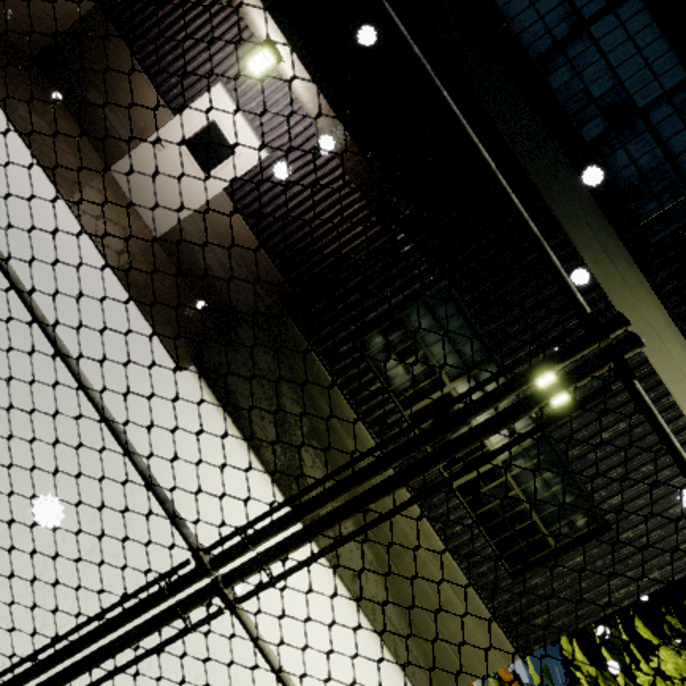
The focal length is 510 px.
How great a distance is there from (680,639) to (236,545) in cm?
1271

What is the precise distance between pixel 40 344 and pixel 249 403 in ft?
10.9

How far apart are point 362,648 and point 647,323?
5.51 metres

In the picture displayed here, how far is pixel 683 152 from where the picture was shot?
22.1ft

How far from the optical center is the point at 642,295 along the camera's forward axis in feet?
22.4

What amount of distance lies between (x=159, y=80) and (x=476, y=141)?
8.45 metres

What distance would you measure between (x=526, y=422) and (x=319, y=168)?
5.09m

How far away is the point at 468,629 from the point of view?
7489mm

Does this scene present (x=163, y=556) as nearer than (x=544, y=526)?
Yes

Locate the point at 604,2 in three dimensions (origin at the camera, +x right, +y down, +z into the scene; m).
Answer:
(3.12, -4.17, 6.47)

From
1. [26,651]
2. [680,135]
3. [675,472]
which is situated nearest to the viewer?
[26,651]

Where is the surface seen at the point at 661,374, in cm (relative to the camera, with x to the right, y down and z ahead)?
(396, 38, 699)

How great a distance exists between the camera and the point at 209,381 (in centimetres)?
696

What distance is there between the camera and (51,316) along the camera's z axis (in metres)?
4.41

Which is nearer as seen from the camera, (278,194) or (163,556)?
(163,556)

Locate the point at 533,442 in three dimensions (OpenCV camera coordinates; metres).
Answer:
(2.49, 1.33, 7.26)

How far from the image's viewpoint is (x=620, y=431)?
7092 mm

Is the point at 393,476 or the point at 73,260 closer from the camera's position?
the point at 393,476

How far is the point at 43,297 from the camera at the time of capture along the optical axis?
447 cm

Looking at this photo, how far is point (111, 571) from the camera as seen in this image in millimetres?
3402

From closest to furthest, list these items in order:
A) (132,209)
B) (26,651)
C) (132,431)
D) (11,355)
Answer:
1. (26,651)
2. (11,355)
3. (132,431)
4. (132,209)

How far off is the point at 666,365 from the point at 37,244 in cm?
761

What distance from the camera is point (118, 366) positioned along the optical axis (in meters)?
5.02
